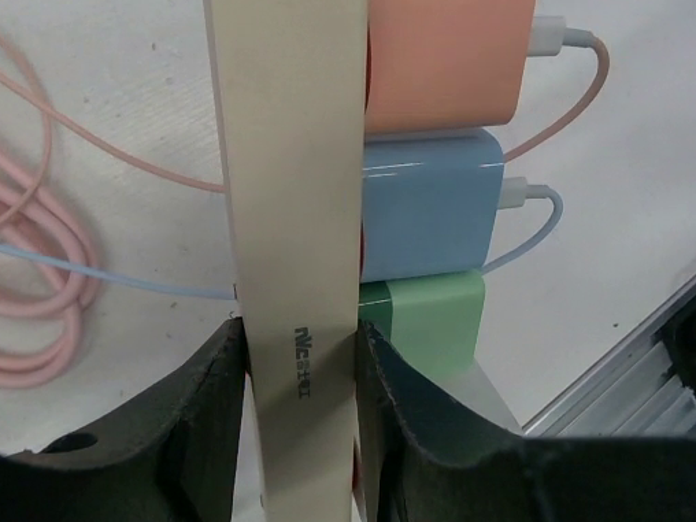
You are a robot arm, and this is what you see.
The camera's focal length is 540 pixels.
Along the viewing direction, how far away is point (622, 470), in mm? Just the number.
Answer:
34
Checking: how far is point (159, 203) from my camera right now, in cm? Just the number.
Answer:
27.1
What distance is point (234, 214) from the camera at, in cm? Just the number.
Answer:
11.2
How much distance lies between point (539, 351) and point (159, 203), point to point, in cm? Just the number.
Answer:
25.8
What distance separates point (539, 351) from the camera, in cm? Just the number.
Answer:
36.1
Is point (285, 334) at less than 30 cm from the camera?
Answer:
yes
